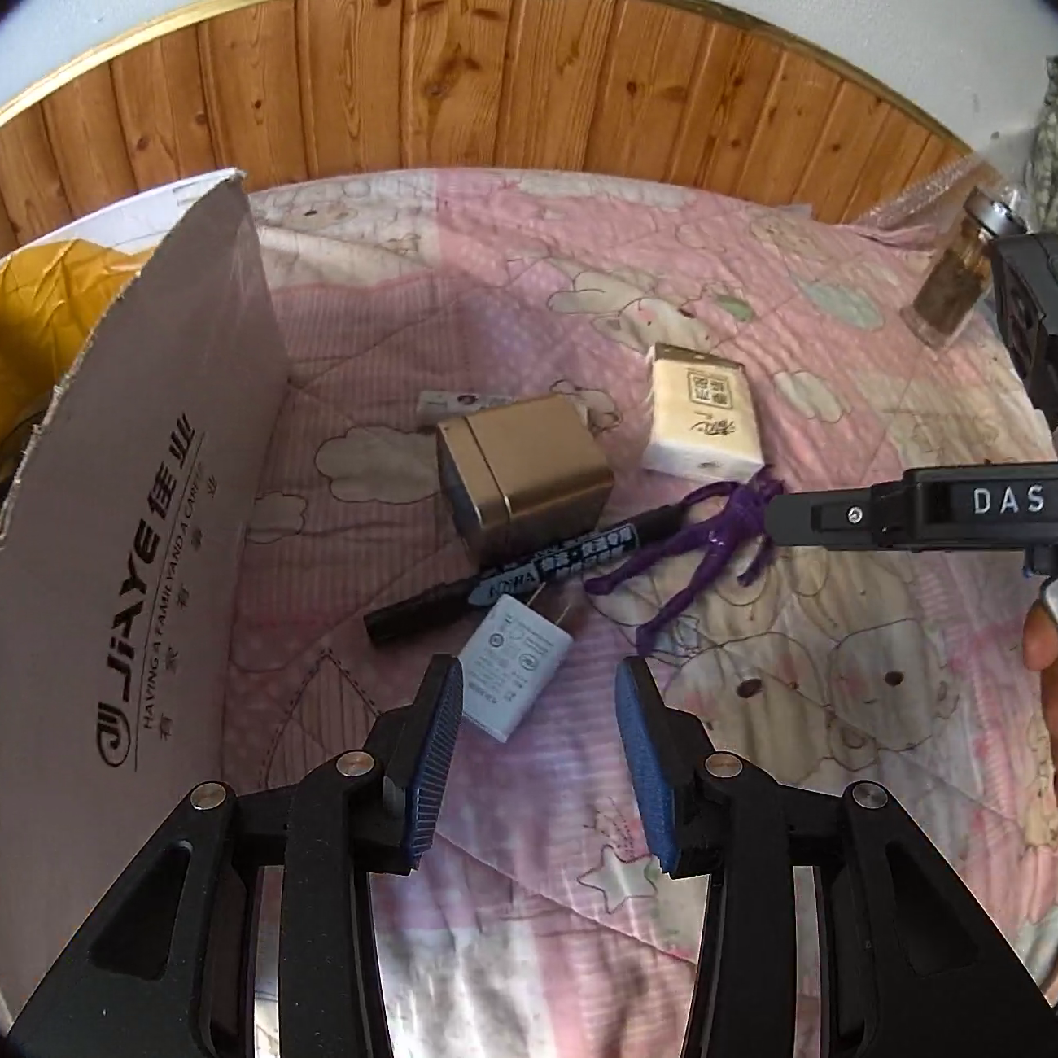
Q1. So how far away from us is the cardboard box at (127, 570) in this picture in cm? Just the number.
A1. 10.0

Q2. What's the distance from my viewpoint to the gold tin at (526, 481) in cm? Just the number.
A2. 16.8

Q3. Tell me how wide the pale blue-grey charger block at (513, 668) is. Measure in cm. Just the number.
A3. 3.0

Q4. What's the spatial distance between the pale blue-grey charger block at (513, 668) and the gold tin at (526, 481) in cm? Just the number.
A4. 6.2

Q5. Work out how far the pale blue-grey charger block at (513, 668) is from the camera's viewpoint. Measure in cm. Just the number.
A5. 16.3

